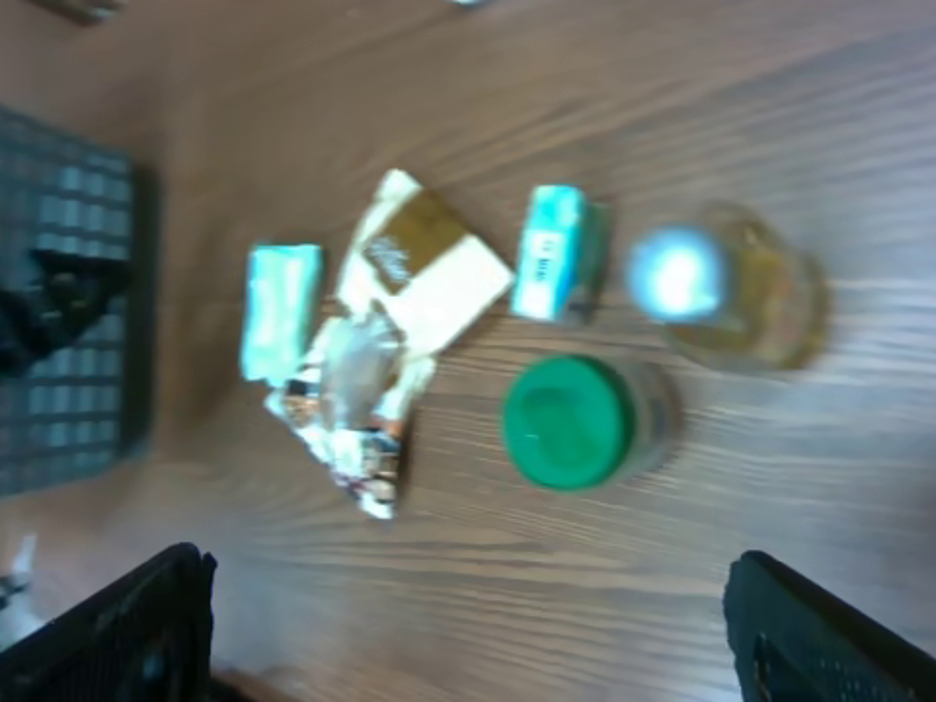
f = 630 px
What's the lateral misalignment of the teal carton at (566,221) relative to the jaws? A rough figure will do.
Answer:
Estimate: 42 mm to the right.
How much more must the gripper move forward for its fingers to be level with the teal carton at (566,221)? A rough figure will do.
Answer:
274 mm.
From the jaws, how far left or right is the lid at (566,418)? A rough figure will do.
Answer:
I'd say 37 mm to the right.
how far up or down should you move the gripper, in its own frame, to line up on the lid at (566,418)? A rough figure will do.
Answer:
The gripper should go 85 mm down.
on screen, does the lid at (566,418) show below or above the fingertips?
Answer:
The lid at (566,418) appears above the fingertips in the camera image.
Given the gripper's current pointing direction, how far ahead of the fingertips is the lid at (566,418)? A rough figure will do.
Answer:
The lid at (566,418): 189 mm.
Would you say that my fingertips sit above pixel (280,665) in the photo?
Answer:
Yes.
